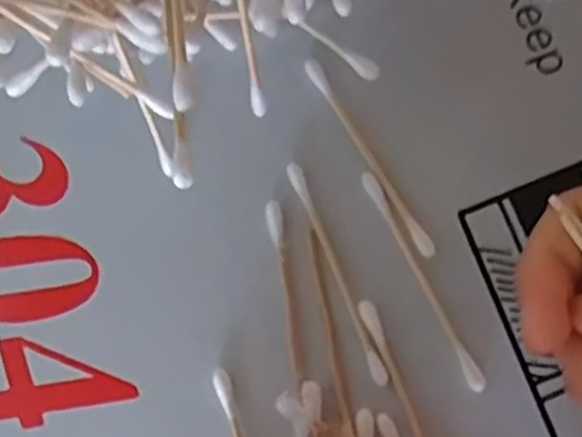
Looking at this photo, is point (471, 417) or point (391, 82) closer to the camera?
point (471, 417)

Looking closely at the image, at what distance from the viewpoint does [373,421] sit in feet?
0.737

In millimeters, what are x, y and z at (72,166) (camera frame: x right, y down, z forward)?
(-68, -16, 244)

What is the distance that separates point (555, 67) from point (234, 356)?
0.136 meters

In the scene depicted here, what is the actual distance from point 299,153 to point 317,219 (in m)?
0.021

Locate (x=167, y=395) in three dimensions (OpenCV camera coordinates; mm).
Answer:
(-36, 52, 231)

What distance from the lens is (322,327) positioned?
231 millimetres

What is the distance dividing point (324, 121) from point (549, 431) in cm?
11.4

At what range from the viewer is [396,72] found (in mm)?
251

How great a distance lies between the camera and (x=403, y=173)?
0.240m

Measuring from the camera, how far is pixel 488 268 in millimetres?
236

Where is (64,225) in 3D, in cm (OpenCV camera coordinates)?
(-6.9, 0.2, 24.1)

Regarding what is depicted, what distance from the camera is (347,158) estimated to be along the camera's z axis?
240 millimetres

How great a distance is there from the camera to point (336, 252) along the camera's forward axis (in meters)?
0.235

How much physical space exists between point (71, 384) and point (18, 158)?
7.1cm

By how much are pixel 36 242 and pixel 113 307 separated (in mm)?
31

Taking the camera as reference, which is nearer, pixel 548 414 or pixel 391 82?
pixel 548 414

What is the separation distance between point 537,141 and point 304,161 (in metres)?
0.076

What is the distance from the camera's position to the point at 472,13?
257 mm

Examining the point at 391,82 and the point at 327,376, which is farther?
the point at 391,82

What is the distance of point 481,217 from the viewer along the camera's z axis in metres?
0.239
